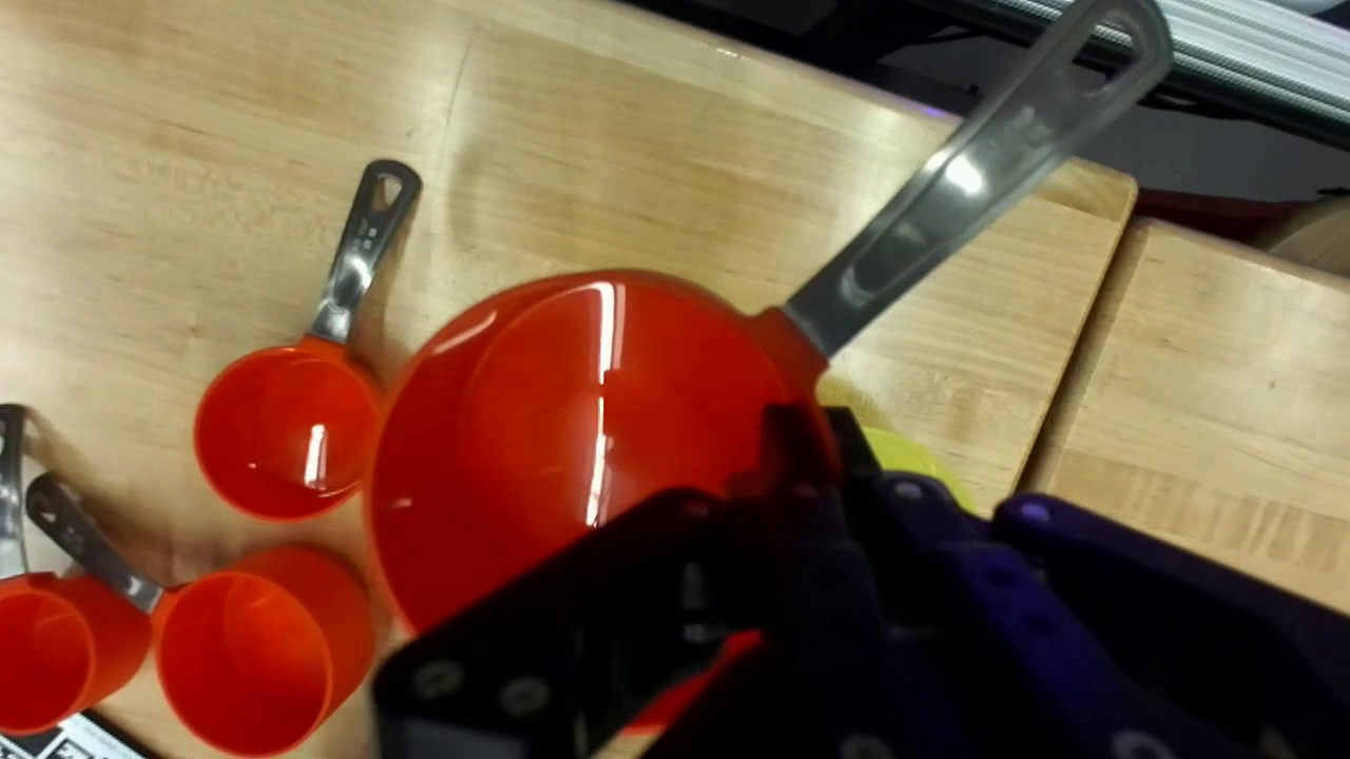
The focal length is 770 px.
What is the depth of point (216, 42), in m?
0.276
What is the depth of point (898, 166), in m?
0.304
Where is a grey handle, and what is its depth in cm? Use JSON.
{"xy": [58, 514], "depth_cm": 30.2}
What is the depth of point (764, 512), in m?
0.124
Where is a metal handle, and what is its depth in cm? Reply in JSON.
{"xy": [1038, 117], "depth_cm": 14.0}
